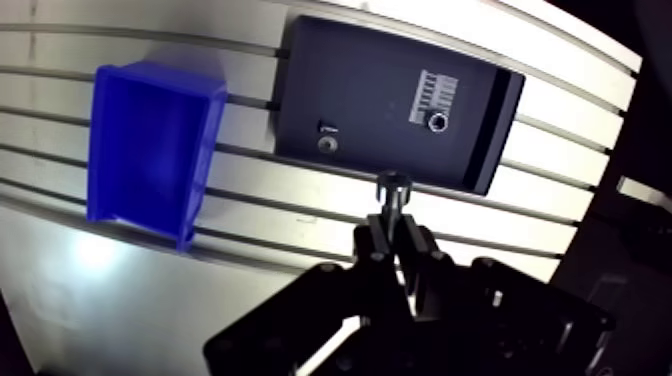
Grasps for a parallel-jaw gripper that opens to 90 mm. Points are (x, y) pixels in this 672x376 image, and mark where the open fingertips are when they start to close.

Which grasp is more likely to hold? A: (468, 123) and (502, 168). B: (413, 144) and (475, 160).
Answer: A

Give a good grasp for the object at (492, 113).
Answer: [[455, 153], [525, 109]]

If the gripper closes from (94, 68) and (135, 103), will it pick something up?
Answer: Yes

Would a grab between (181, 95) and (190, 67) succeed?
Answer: Yes

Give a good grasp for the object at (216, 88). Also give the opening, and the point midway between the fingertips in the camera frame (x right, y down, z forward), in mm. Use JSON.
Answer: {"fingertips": [[171, 186], [225, 182]], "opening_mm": 53, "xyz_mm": [-110, -7, 330]}

